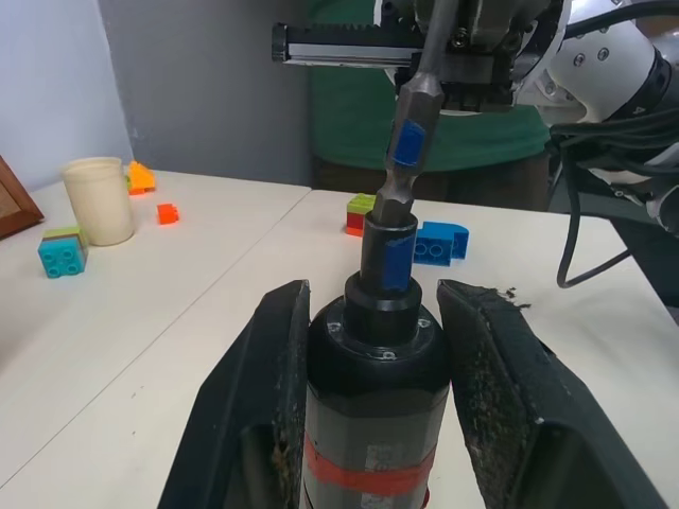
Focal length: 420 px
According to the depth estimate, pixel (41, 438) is 25.2 centimeters from the camera.
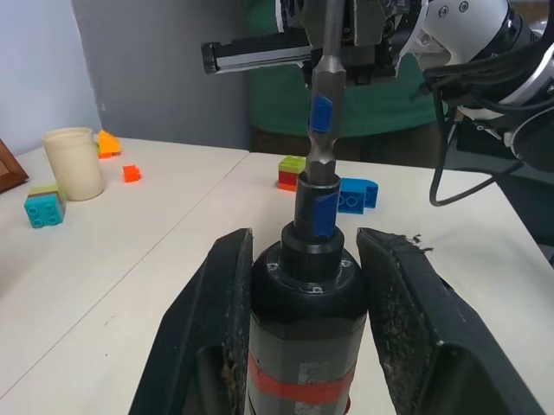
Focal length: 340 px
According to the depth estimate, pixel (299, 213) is 8.0 centimeters from the camera.
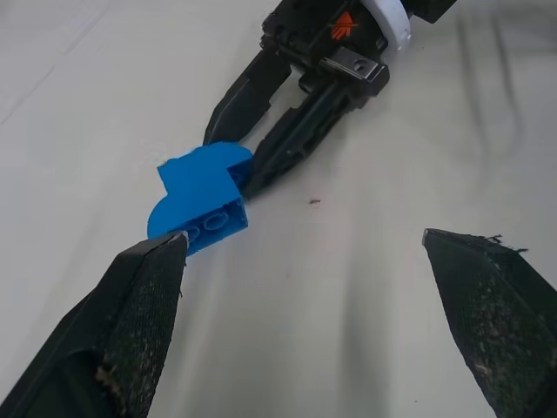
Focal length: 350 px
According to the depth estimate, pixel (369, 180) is 19.5 centimeters from the camera.
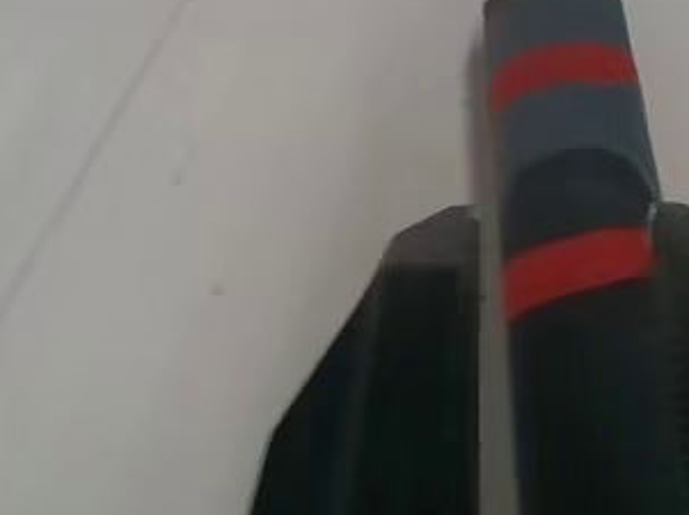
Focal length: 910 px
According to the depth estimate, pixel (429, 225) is 10.3 centimeters from the camera.
